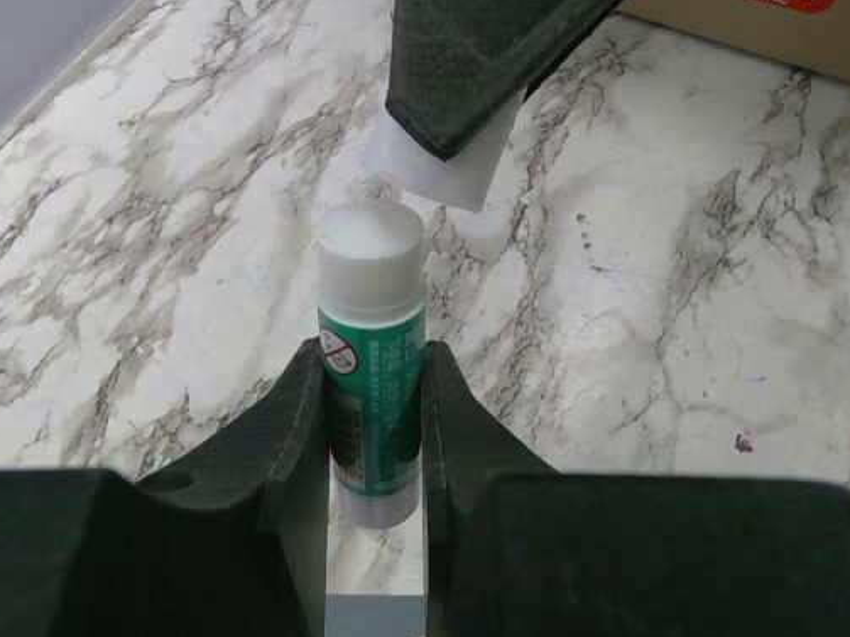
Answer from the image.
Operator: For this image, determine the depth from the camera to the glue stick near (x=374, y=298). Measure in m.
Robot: Around 0.108 m.
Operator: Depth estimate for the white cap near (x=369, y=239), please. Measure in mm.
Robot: Around 106 mm.
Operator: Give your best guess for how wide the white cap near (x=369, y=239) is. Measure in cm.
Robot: Around 1.6 cm.
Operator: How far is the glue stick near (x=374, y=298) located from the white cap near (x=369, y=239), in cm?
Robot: Around 1.0 cm.
